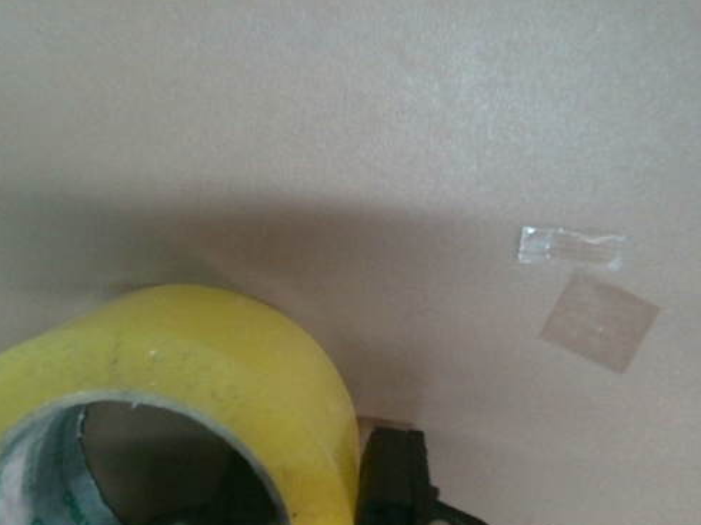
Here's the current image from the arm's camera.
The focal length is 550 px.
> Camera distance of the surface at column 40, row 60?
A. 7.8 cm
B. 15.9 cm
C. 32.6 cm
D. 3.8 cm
B
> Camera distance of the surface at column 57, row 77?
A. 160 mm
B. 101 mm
A
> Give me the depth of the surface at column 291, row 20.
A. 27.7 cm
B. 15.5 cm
B
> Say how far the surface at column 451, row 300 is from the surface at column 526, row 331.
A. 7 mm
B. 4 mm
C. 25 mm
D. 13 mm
C
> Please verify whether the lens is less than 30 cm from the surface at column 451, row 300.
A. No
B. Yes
B
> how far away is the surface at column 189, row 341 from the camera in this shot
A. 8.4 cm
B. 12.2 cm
B
